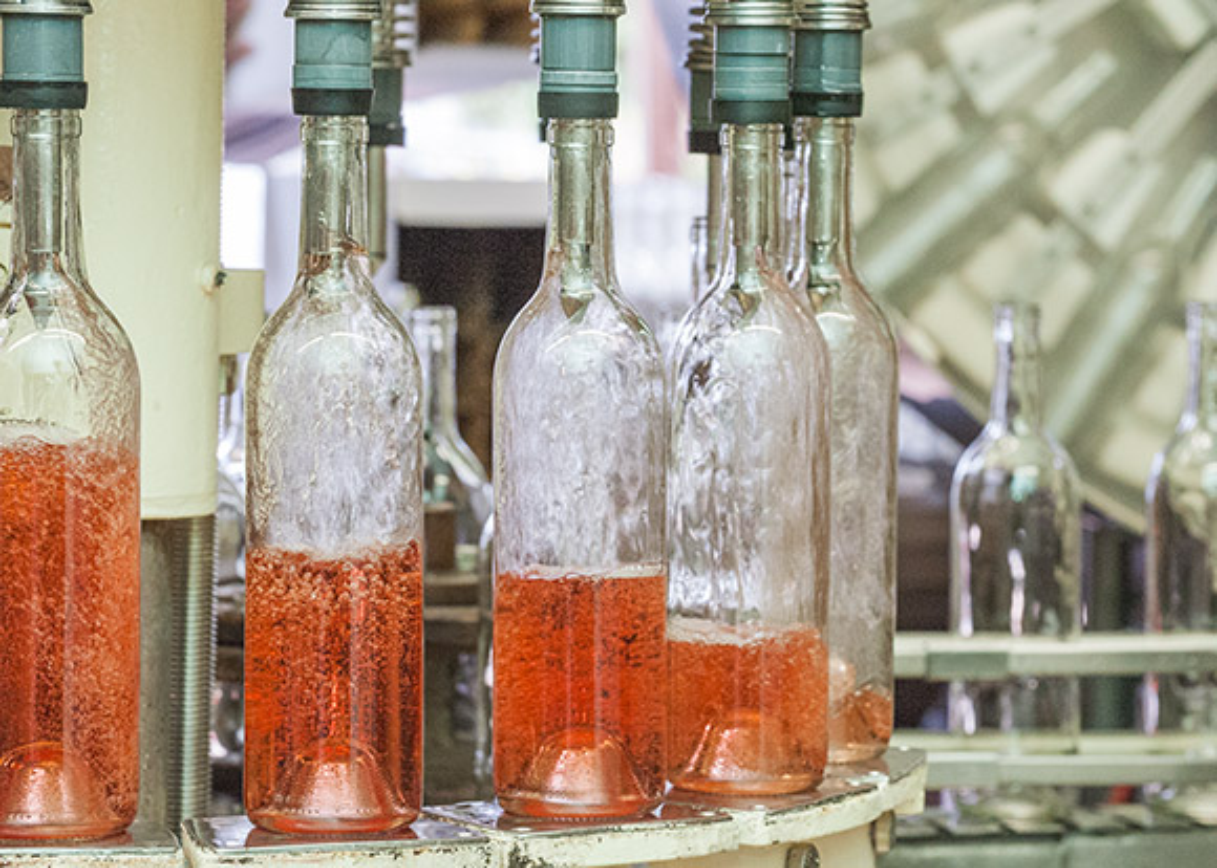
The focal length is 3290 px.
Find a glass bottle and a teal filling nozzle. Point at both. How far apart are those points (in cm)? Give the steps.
Glass bottle: pixel (334, 527), depth ≈ 139.0 cm
Teal filling nozzle: pixel (578, 66), depth ≈ 139.5 cm
Offset across the image ≈ 22.1 cm
Depth offset = 139.5 - 139.0 = 0.5 cm
Straight-line distance = √(offset across the image² + depth offset²) = √(22.1² + 0.5²) = 22.1 cm
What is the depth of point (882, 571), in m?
1.61
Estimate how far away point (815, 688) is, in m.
1.49
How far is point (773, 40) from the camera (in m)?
1.44
